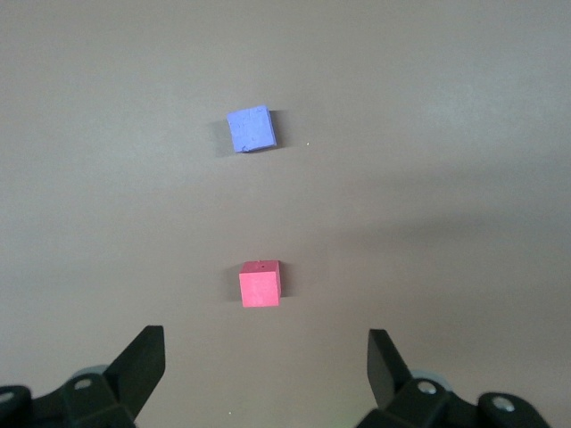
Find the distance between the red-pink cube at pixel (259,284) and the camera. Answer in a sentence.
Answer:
Relative to the camera, the red-pink cube at pixel (259,284) sits at a depth of 55.8 centimeters.
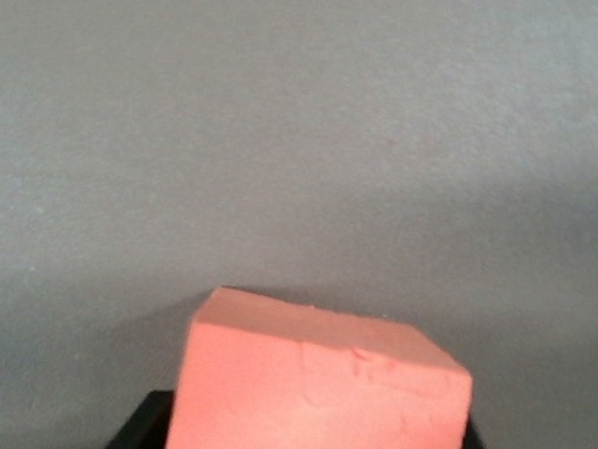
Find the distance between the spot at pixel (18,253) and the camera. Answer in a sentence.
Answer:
Relative to the camera, the spot at pixel (18,253) sits at a depth of 16.3 centimeters.
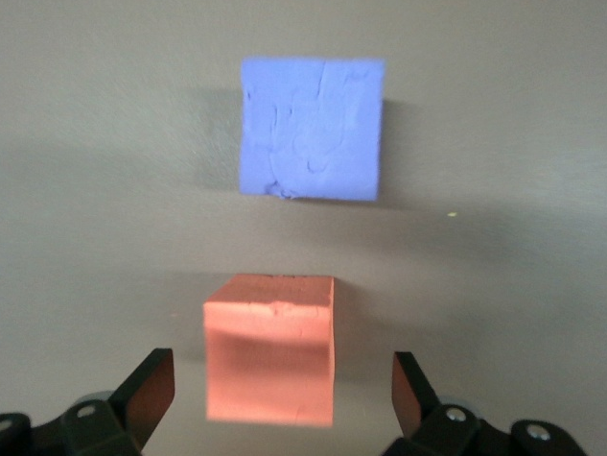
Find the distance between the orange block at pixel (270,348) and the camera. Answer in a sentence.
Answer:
Relative to the camera, the orange block at pixel (270,348) sits at a depth of 17.4 centimeters.
